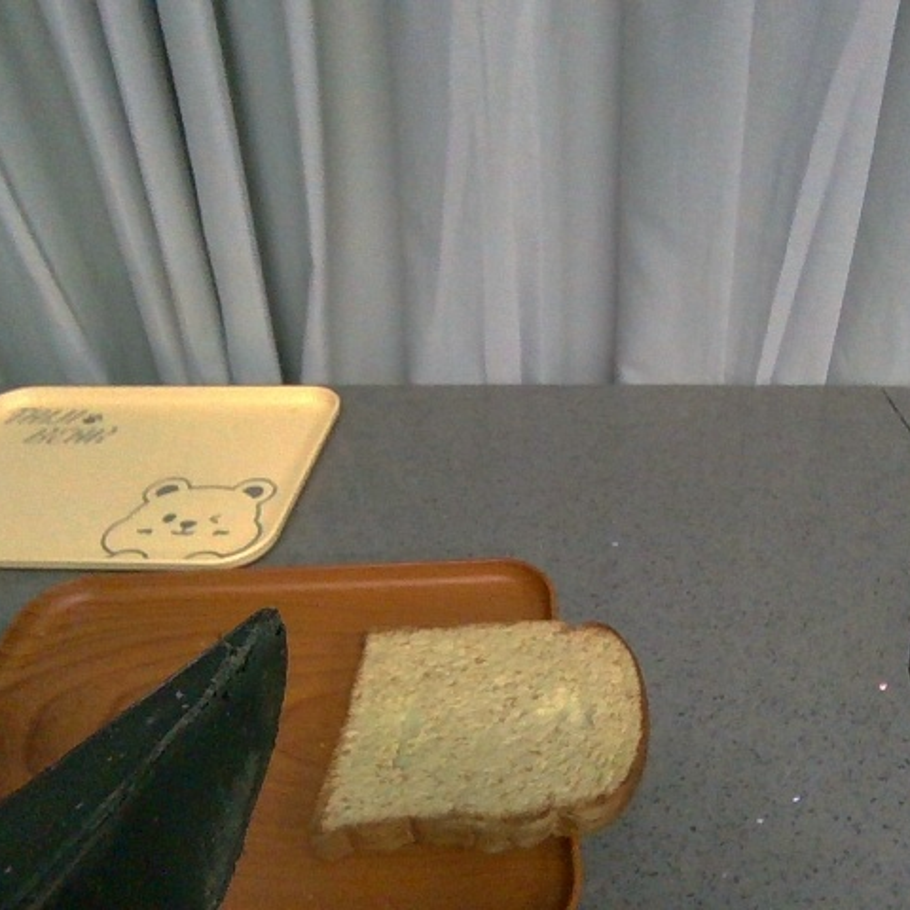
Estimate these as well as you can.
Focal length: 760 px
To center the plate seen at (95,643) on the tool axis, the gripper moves 259 mm left and 231 mm down.
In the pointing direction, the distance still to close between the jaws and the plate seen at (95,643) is 239 mm.
